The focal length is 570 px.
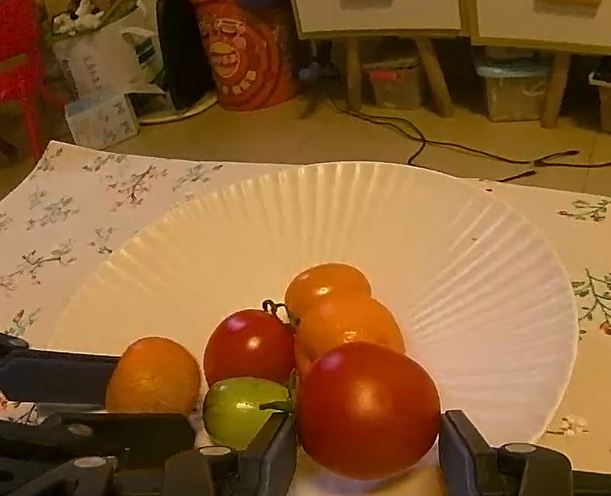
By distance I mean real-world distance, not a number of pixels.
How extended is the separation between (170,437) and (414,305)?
117 mm

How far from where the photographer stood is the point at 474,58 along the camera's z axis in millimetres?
1080

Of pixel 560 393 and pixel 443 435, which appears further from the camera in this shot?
pixel 560 393

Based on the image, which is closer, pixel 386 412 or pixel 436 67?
pixel 386 412

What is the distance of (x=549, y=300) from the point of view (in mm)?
192

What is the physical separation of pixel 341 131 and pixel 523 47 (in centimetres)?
42.6

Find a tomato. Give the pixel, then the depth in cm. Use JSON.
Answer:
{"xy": [367, 410], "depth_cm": 13.4}

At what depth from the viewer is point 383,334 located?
194mm

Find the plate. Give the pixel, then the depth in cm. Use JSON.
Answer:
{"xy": [494, 309], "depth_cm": 20.8}

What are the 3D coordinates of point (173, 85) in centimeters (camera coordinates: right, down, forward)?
(-34.7, -42.2, 142.0)

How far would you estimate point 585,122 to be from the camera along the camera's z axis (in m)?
1.041

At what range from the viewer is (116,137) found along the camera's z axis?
4.833 feet

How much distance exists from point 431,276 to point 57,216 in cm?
31.3

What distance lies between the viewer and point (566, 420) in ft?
0.612

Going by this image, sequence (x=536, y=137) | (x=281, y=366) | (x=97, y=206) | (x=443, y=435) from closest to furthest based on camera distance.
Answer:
(x=443, y=435) < (x=281, y=366) < (x=97, y=206) < (x=536, y=137)

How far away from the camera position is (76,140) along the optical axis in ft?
4.703

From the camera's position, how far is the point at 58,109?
1524 millimetres

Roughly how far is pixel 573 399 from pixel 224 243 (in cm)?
17.5

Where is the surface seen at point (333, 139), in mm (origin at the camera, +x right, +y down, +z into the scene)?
(56, -230, 1196)
